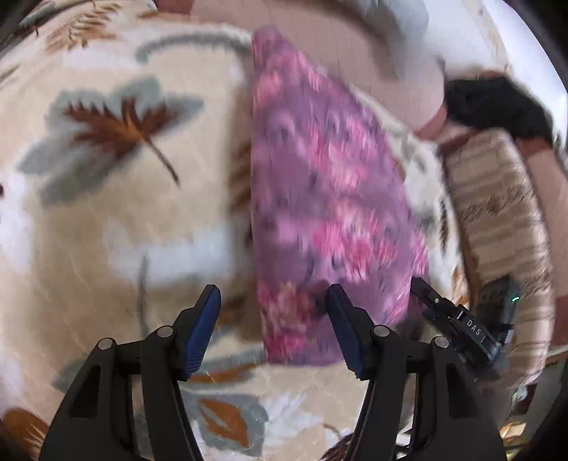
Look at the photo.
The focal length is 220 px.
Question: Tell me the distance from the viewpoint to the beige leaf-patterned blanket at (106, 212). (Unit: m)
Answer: 0.106 m

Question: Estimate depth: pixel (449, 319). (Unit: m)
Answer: 0.162 m

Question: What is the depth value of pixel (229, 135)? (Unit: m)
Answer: 0.170 m

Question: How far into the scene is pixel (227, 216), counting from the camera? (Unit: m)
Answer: 0.155 m

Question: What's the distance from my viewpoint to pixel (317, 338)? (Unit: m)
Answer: 0.119 m

